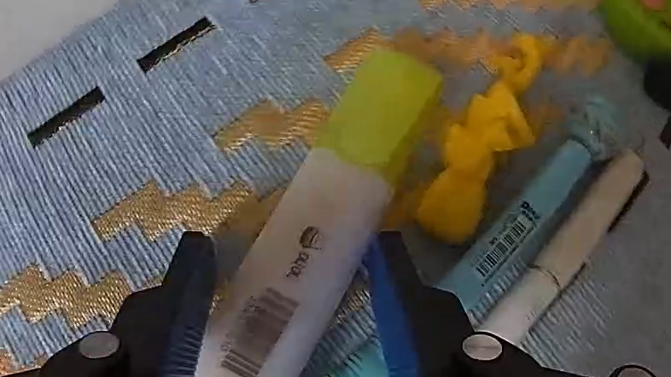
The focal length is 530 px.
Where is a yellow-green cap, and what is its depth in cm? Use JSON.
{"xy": [376, 122], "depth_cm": 13.0}
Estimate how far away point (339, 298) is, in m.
0.115
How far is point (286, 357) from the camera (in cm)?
10.5
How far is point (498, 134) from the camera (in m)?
0.123
